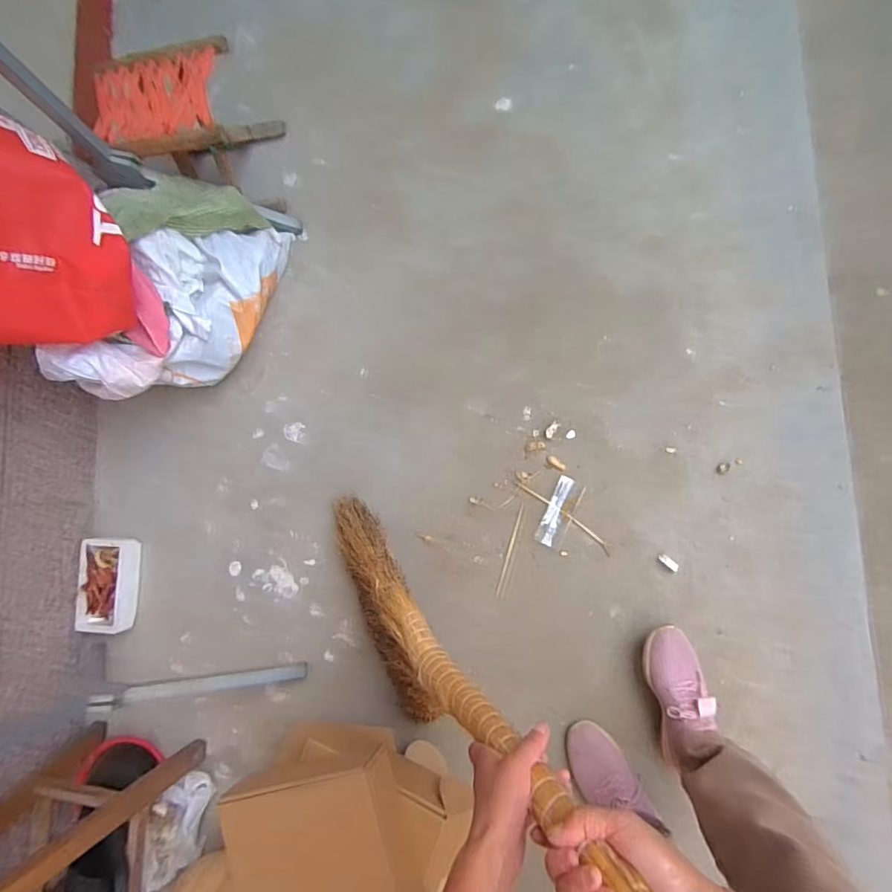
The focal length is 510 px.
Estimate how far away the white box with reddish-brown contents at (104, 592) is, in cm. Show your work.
Endpoints: (112, 539), (104, 635)
Physical span ≈ 21.3 cm
Span in pixels = √((112 − 104)² + (635 − 539)²) = 96 px
Depth = focal length × physical span / span in pixels = 510 × 21.3 / 96 = 113.2 cm
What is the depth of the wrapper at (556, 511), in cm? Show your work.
Endpoints: (566, 476), (542, 545)
Physical span ≈ 13.6 cm
Span in pixels = √((566 − 542)² + (545 − 476)²) = 73 px
Depth = focal length × physical span / span in pixels = 510 × 13.6 / 73 = 95.0 cm
